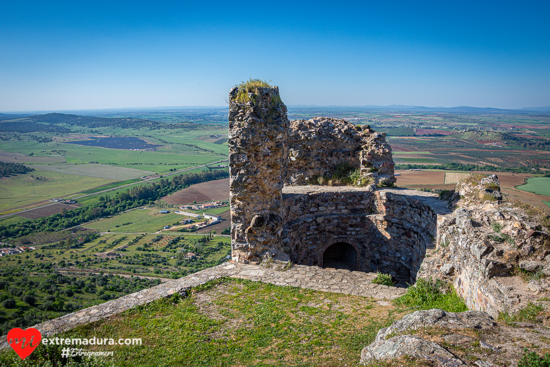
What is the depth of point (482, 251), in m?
4.68
